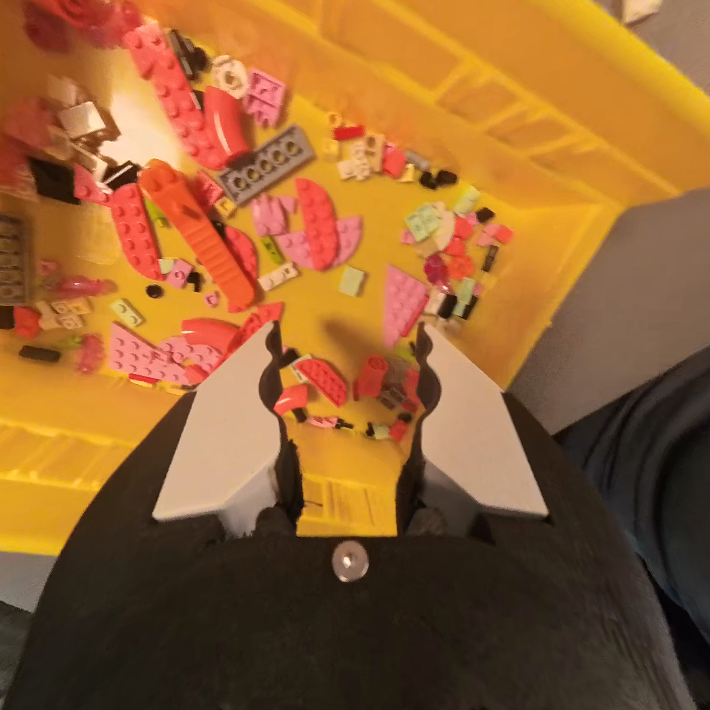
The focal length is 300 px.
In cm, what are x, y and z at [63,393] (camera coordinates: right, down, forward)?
(-16.2, 2.2, 16.6)

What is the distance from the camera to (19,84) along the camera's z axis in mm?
132

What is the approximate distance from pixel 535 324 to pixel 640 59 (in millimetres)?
108

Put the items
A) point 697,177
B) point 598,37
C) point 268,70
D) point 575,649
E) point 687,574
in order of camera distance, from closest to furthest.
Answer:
point 575,649 < point 598,37 < point 697,177 < point 268,70 < point 687,574

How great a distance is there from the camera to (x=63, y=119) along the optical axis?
133mm

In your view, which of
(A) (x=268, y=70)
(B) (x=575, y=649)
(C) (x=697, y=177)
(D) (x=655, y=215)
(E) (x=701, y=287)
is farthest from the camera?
(E) (x=701, y=287)

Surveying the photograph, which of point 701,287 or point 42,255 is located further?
point 701,287

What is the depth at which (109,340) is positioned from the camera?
0.180 metres

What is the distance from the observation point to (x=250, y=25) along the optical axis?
11.1 cm

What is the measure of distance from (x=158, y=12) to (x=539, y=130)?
159mm

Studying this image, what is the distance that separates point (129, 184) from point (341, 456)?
19.4 centimetres

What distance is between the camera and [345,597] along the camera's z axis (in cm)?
4.6

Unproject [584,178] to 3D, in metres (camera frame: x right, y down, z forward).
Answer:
(0.098, -0.075, 0.129)

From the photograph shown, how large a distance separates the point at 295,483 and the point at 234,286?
11.6 centimetres

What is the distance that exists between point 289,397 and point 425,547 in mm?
158

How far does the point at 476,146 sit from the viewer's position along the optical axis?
13.5cm

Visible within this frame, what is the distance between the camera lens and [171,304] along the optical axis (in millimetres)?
177

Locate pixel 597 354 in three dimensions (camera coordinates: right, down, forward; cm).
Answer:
(19.2, 0.0, 24.0)

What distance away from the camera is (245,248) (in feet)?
0.544

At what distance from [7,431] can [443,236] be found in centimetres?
24.2

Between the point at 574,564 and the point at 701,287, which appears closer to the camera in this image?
the point at 574,564

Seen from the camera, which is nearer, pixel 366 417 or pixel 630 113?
pixel 630 113

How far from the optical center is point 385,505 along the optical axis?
0.188 metres
